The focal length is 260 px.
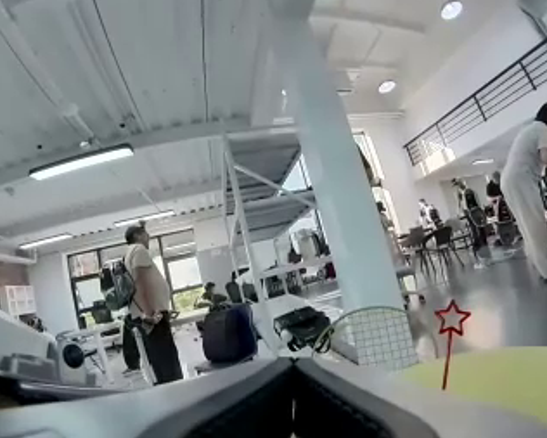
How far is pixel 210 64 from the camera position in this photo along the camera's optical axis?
2145 millimetres

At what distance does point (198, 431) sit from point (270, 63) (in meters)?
2.319

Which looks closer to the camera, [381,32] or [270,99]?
[270,99]

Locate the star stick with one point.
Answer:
(449, 328)

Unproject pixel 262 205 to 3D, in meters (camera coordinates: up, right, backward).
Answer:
(0.087, -0.071, -1.636)

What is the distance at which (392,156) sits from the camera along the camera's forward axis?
275.50 inches

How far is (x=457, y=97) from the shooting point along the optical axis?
5.490 meters

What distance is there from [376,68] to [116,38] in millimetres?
7552

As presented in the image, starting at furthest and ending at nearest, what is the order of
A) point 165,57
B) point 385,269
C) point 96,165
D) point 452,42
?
point 452,42 > point 96,165 > point 165,57 > point 385,269

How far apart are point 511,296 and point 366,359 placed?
5.581 feet

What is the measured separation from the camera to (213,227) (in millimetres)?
4897

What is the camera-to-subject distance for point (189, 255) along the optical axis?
4985 mm

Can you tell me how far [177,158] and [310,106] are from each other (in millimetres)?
2724

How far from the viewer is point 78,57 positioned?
63.33 inches

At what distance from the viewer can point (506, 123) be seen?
173.90 inches

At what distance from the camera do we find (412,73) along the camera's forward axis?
649.4 cm

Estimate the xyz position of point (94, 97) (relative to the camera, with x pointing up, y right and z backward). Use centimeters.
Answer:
(111.1, -165.1, -207.1)
